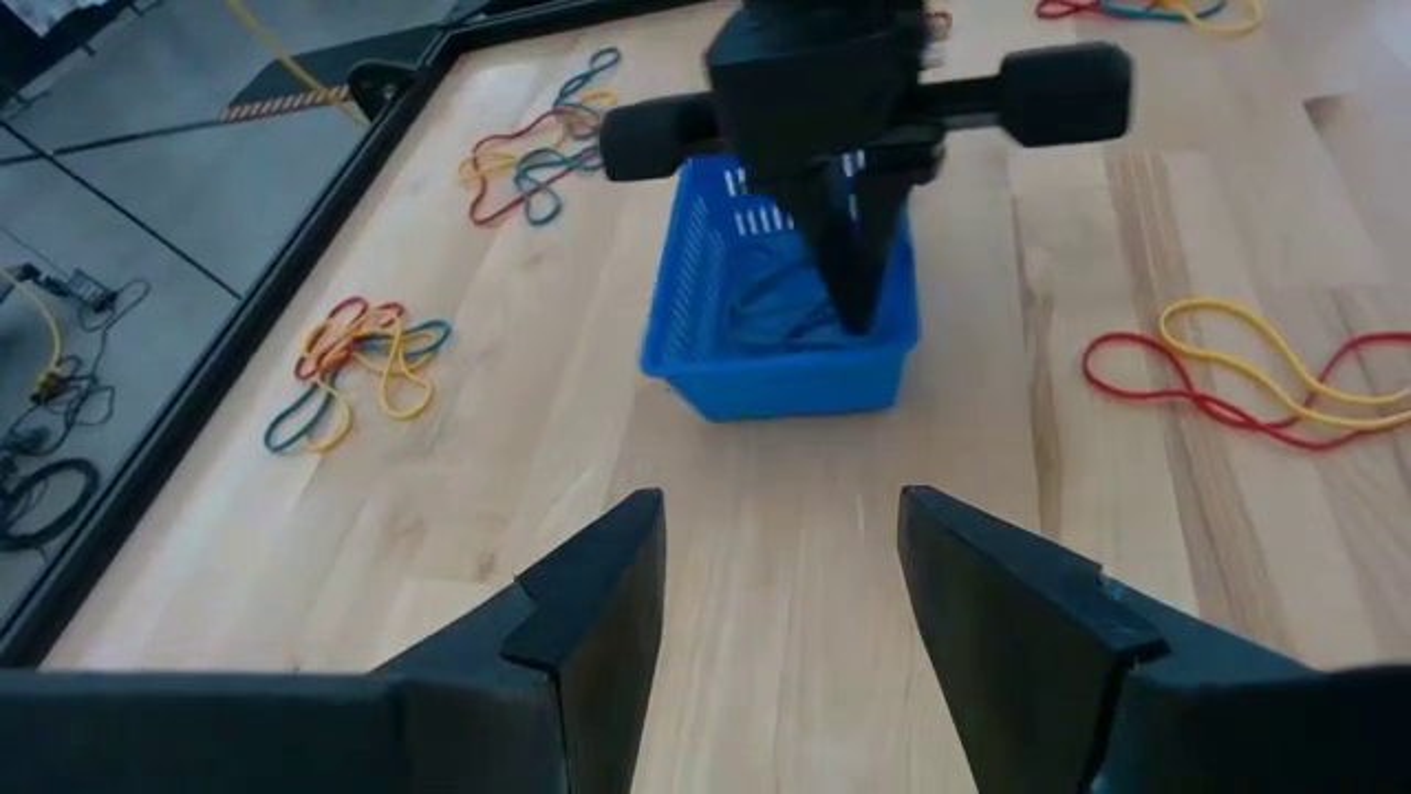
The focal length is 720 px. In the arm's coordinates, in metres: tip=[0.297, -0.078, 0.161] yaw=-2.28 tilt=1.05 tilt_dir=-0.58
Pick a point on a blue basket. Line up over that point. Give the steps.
Blue basket: pixel (761, 360)
Spot straight below the gripper: (856, 776)
Error right in the picture ≈ -0.015 m
Error up in the picture ≈ 0.137 m
Picture right, in the arm's axes = (cos(yaw), sin(yaw)) = (cos(-2.28), sin(-2.28)) = (-0.651, -0.759)
Picture up, in the arm's axes = (-sin(yaw), cos(yaw)) = (0.759, -0.651)
Move = error right * picture right + error up * picture up = -0.015 * (-0.651, -0.759) + 0.137 * (0.759, -0.651) = (0.114, -0.078) m
Target = tip + move = (0.297, -0.078) + (0.114, -0.078) = (0.411, -0.156) m
Length of the move = sqrt(0.114^2 + (-0.078)^2) = 0.138 m
Lined up before the move (within 0.02 m)? 0.138 >= 0.02, so no
